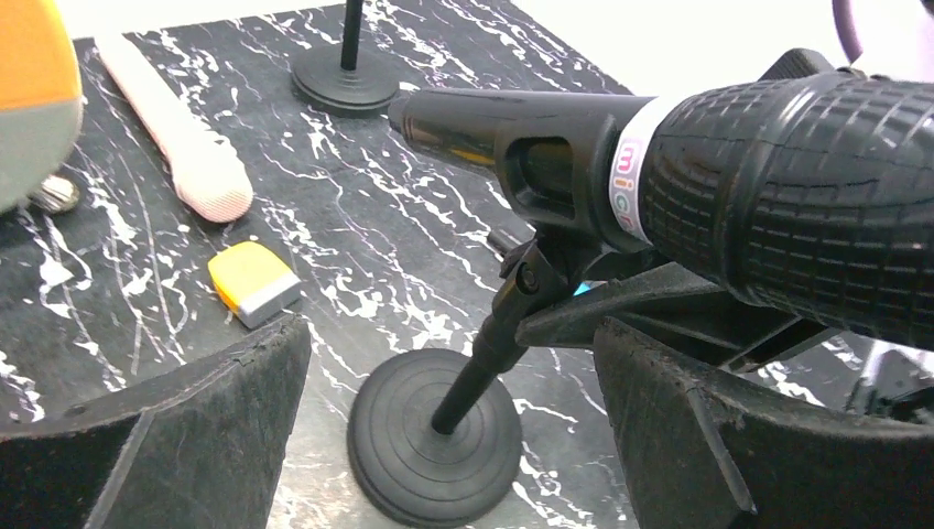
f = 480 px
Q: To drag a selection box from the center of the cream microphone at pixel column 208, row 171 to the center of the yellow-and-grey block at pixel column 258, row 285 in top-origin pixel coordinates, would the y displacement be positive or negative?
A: Positive
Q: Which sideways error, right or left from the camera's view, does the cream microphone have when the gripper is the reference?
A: Left
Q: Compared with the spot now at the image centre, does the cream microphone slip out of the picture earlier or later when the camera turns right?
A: Earlier
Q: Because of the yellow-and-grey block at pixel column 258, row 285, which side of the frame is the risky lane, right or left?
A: Left
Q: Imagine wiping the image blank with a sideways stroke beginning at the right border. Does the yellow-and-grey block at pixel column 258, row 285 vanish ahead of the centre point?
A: No
